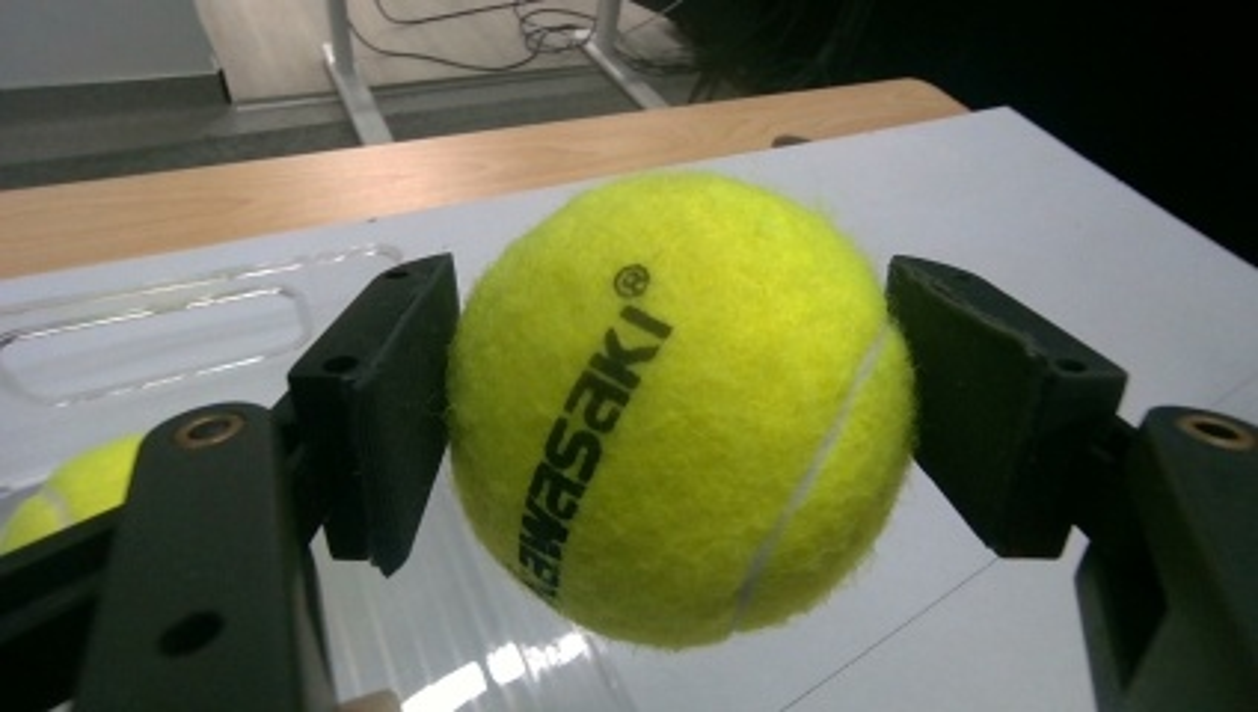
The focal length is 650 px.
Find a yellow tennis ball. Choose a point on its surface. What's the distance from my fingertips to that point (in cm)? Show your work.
Where the fingertips would meet: pixel (657, 328), depth ≈ 10.8 cm
Yellow tennis ball: pixel (677, 404), depth ≈ 6.1 cm
Forward = object depth − fingertip depth = 6.1 − 10.8 = -4.7 cm
Right of the fingertips ≈ 0.0 cm
Down from the fingertips ≈ 0.9 cm
Straight-line distance = √(forward² + right² + down²) = √((-4.7)² + 0.0² + 0.9²) = 4.8 cm
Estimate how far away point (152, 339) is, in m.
0.27
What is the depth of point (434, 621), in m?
0.22
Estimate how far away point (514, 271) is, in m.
0.07
